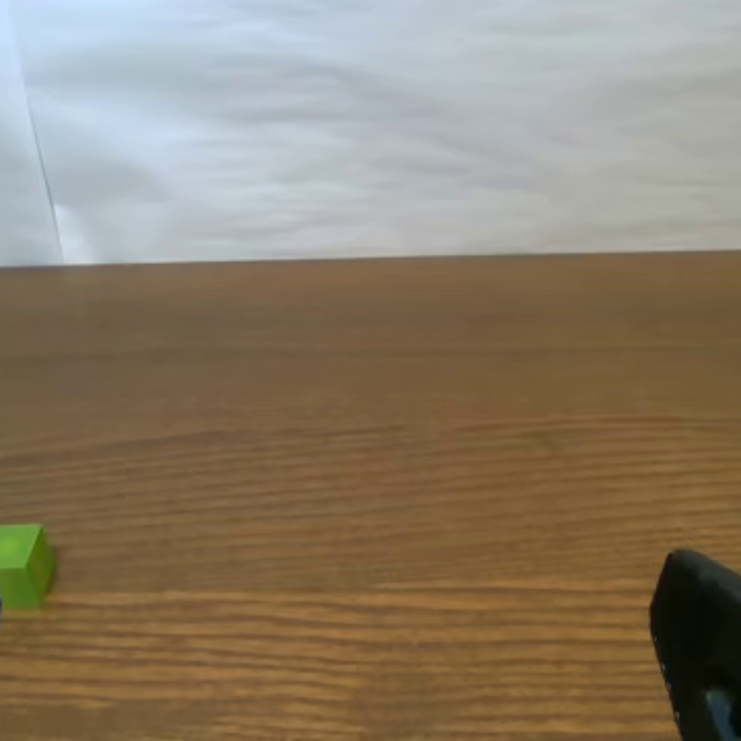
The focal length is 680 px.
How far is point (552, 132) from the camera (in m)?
0.581
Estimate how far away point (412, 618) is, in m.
0.296
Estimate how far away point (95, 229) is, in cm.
62.2
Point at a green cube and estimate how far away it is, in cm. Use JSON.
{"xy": [15, 544], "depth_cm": 30.4}
